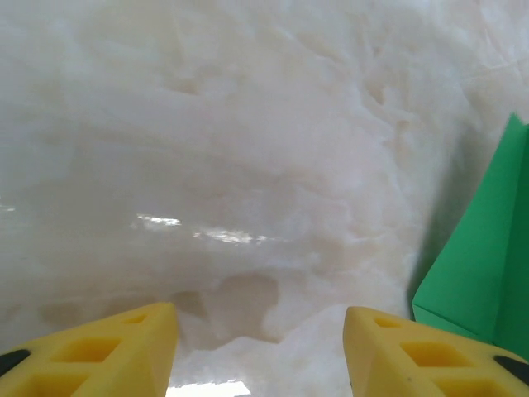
Input: What's the sideways correction so the jaws line up with the paper plane @ (478, 265)? Measure in m. Tell me briefly.
Output: About 0.103 meters to the right.
Input: how far in front of the tool tip is the paper plane @ (478, 265), along the approach
Measure in m. Tell me briefly.
Output: Around 0.055 meters forward.
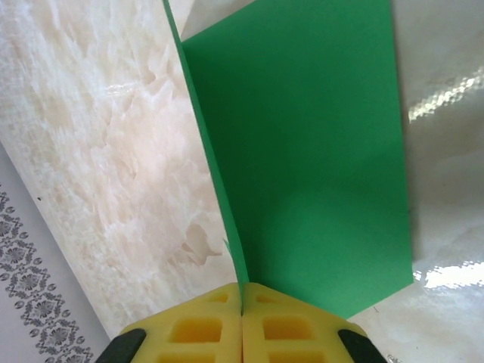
Input: What's the sideways correction so the jaws line up with the paper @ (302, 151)? Measure in m. Tell me briefly.
Output: About 0.021 meters to the right.
Input: how far in front of the tool tip is the paper, along the approach
Measure in m. Tell me briefly.
Output: Around 0.034 meters forward.
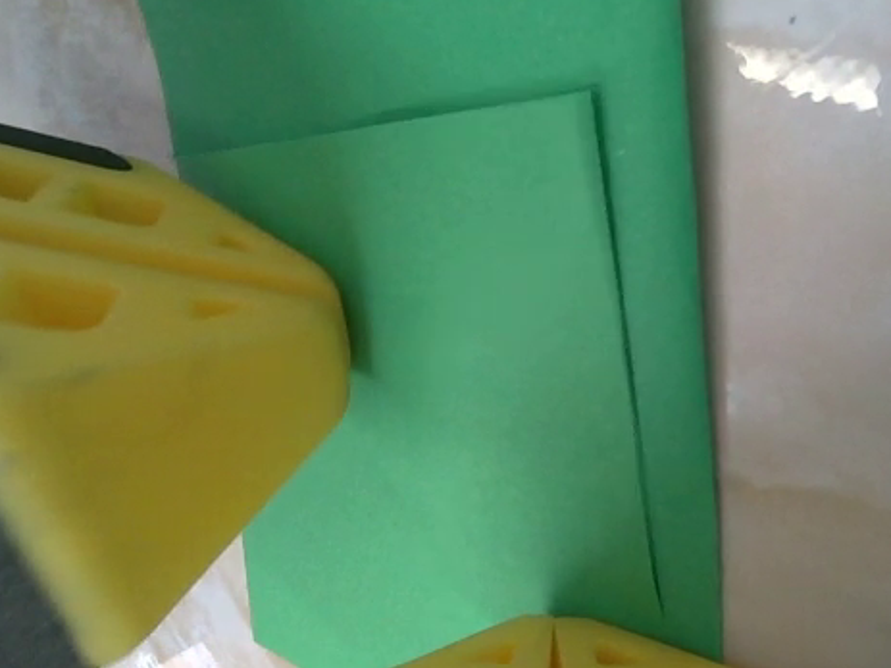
Input: What's the sideways correction so the jaws line up with the paper @ (462, 376)? Measure in m. Tell me briefly.
Output: About 0.012 meters to the left.
Input: how far in front of the tool tip is the paper @ (462, 376), along the approach
Measure in m. Tell me briefly.
Output: Around 0.010 meters forward.
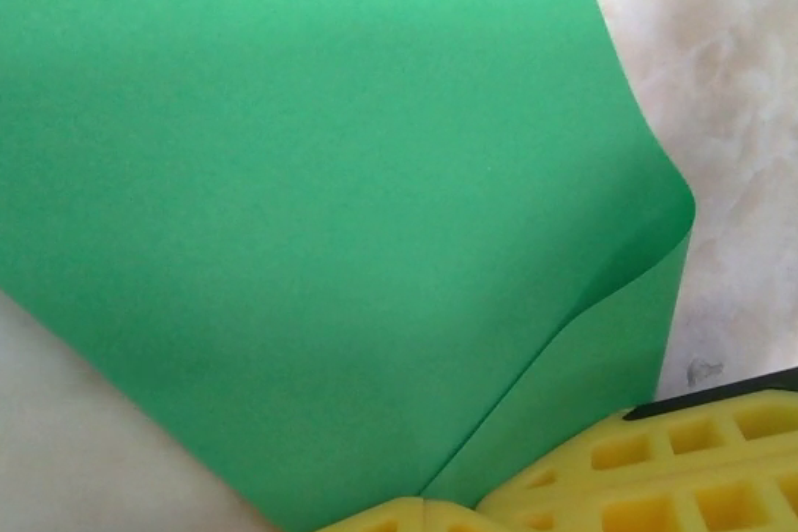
Input: What's the sideways correction so the jaws line up with the paper @ (297, 226)? Measure in m. Tell me briefly.
Output: About 0.017 meters to the left.
